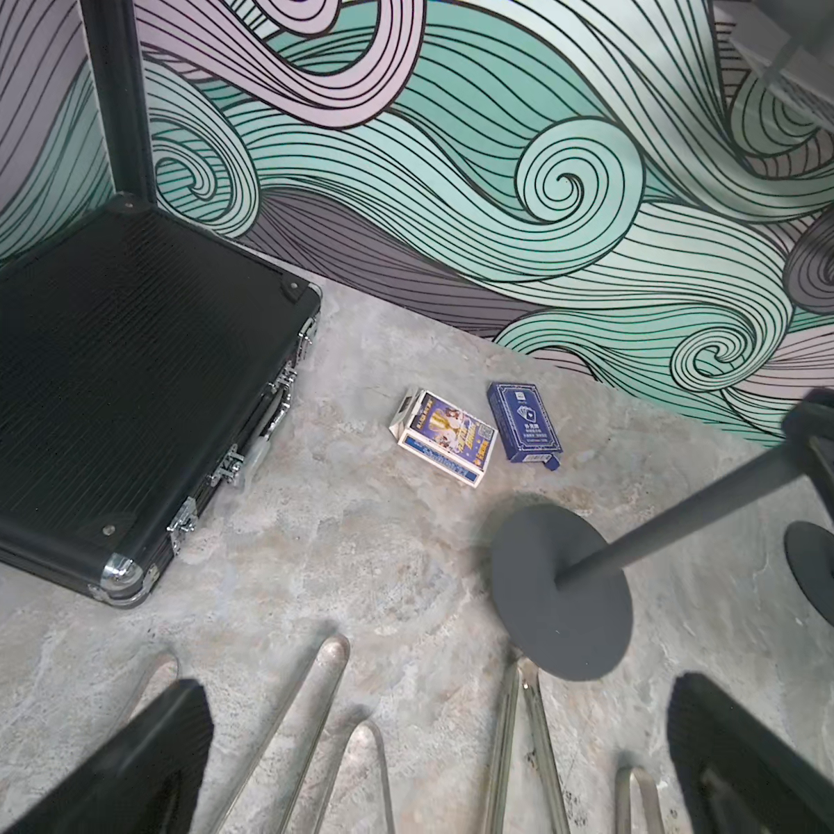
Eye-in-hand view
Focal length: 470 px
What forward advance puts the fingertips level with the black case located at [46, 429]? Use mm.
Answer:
approximately 217 mm
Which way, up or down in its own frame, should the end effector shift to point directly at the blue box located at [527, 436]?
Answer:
down
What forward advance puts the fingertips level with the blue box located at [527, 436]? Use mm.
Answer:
approximately 389 mm
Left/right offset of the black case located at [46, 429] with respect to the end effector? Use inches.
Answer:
left by 10.4 in
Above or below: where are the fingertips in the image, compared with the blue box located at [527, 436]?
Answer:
below
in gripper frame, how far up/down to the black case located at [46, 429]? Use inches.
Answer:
down by 2.2 in
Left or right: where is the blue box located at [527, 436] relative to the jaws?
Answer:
right
